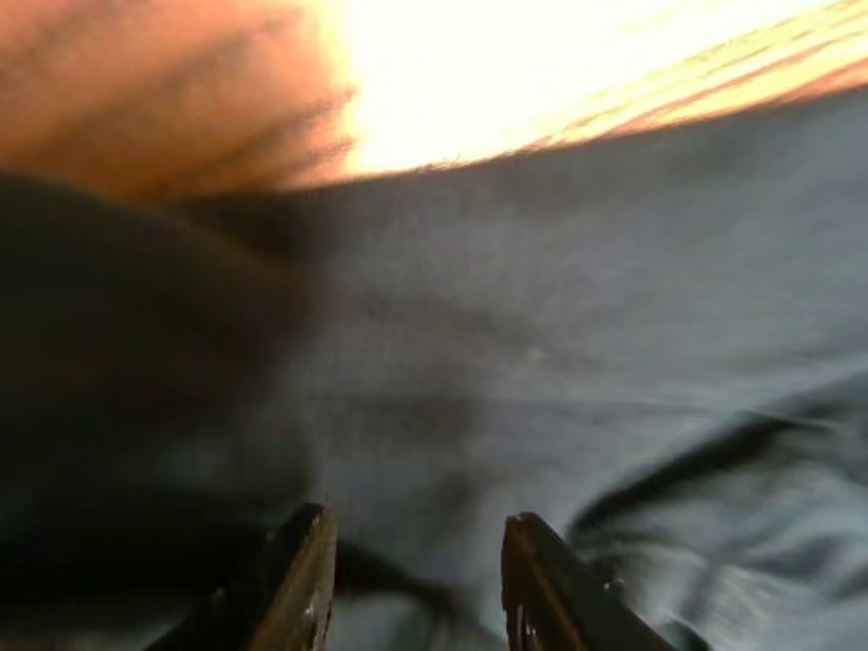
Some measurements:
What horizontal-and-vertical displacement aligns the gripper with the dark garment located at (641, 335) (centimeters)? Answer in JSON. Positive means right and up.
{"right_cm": 4.6, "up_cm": 1.6}
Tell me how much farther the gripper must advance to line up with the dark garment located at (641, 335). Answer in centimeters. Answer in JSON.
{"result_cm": 3.9}
